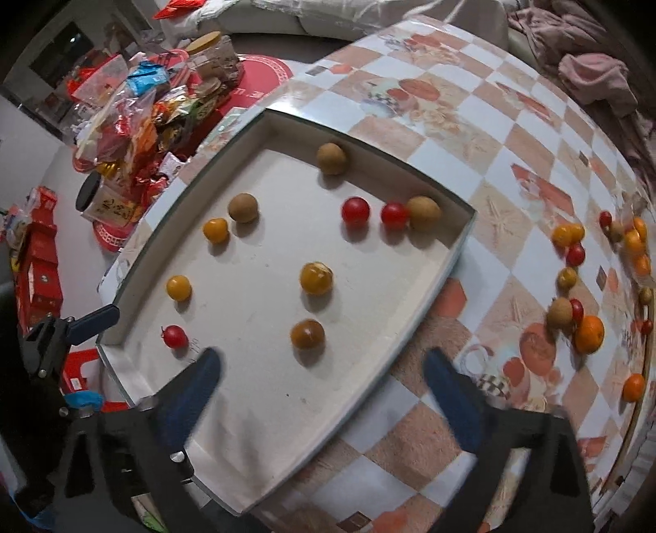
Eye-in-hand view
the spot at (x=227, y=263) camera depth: 0.198m
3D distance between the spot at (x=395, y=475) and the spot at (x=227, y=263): 0.222m
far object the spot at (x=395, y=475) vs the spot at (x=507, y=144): the spot at (x=507, y=144)
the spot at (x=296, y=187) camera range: 0.206m
